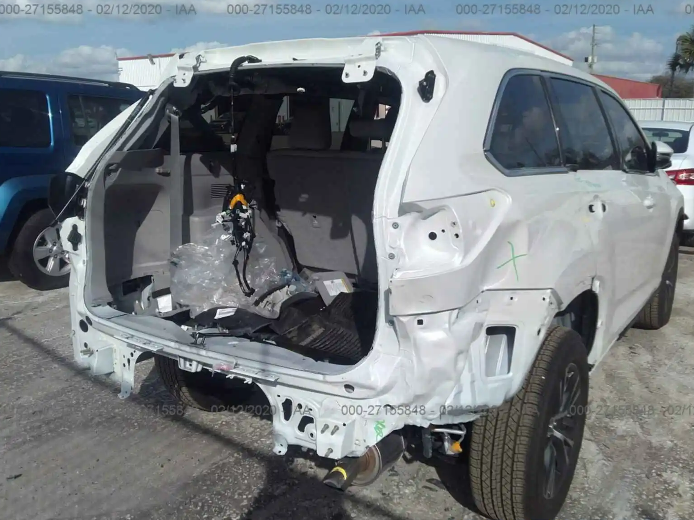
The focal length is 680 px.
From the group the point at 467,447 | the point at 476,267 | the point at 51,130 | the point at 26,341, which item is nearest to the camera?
the point at 476,267

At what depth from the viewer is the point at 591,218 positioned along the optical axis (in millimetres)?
3058

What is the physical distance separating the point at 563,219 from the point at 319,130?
1.49 metres

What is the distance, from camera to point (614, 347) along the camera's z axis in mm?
5098

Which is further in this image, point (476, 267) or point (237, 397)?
point (237, 397)

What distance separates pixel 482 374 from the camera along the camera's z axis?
239 centimetres

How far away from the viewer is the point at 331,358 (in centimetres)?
286

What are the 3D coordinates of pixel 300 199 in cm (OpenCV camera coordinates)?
(-27, -35, 388)

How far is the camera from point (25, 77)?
6.76 m

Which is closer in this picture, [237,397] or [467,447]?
[467,447]

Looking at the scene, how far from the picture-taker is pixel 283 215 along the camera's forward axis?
4000 mm

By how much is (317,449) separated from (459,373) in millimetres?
588

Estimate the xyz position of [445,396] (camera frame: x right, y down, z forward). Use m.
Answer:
(0.34, 0.47, 2.33)

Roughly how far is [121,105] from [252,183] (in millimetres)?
4572

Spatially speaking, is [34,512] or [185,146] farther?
[185,146]

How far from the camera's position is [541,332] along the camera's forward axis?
8.39 ft

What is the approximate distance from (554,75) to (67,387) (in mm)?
3477

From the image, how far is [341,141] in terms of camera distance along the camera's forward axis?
12.4 ft

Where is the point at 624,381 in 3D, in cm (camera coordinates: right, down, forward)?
(182, 80, 449)

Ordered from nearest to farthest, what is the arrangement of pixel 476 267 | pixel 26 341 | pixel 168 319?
pixel 476 267 < pixel 168 319 < pixel 26 341

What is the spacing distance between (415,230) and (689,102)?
107 ft

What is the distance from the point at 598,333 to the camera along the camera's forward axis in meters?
3.37

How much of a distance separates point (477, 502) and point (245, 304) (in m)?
1.58
